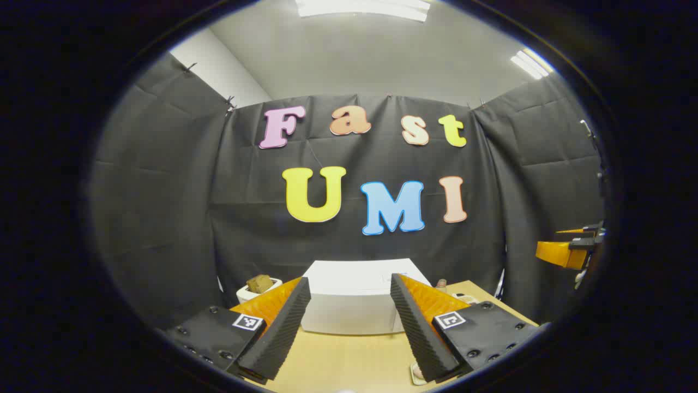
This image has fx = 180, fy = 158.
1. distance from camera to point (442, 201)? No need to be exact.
Depth: 1.00 m.
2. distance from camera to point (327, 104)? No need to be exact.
Depth: 1.08 m.
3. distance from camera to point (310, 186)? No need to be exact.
Depth: 0.98 m.
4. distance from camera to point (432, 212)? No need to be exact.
Depth: 0.99 m.
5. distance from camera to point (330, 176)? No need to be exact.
Depth: 0.98 m.
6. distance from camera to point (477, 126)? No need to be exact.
Depth: 1.06 m.
